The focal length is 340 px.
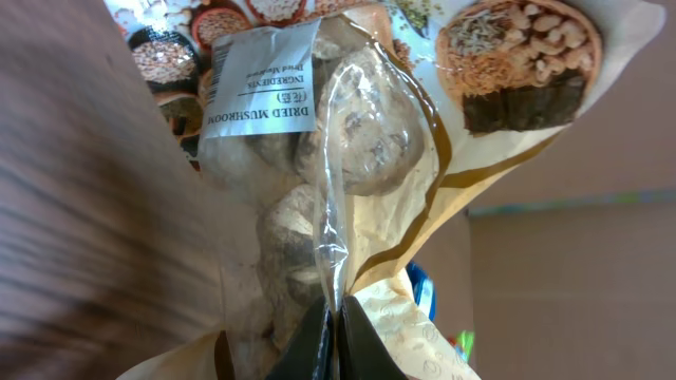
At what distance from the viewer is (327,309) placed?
8.2 centimetres

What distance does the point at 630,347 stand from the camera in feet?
2.23

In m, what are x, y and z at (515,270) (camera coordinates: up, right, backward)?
(-0.196, 0.432, -0.812)

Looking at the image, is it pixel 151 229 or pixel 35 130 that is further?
pixel 151 229

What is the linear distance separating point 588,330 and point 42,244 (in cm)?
91.9

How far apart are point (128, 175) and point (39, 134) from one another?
37 mm

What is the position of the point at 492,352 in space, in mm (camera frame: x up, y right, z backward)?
(-372, 359, -773)

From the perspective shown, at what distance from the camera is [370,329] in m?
0.07

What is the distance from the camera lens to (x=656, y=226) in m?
0.73

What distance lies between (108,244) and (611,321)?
35.97 inches

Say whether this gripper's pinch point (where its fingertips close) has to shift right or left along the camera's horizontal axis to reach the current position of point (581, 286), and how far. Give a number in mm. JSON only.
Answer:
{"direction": "right", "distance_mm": 545}

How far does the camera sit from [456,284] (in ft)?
2.23

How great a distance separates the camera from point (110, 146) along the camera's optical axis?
15.7cm

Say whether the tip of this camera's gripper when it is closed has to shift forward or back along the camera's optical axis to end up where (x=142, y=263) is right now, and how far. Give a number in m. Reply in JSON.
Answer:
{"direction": "forward", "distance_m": 0.066}

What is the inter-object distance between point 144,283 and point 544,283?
0.86 metres

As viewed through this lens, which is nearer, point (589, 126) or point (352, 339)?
point (352, 339)

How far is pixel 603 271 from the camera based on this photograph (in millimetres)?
743

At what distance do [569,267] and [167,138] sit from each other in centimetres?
88.1

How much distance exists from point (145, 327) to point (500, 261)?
0.84m

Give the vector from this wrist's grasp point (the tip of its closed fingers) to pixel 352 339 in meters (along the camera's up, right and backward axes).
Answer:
(0.005, 0.004, 0.027)

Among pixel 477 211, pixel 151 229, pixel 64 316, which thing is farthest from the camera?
pixel 477 211

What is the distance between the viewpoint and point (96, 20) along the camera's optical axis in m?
0.16

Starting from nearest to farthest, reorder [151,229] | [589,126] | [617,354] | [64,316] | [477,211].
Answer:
[64,316] → [151,229] → [589,126] → [617,354] → [477,211]

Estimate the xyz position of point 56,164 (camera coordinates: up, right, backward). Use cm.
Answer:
(1.0, -11.3, -13.8)

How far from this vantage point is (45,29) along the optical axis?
0.14 metres

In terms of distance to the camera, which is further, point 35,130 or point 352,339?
point 35,130

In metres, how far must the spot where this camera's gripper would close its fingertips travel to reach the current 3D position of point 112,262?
0.11
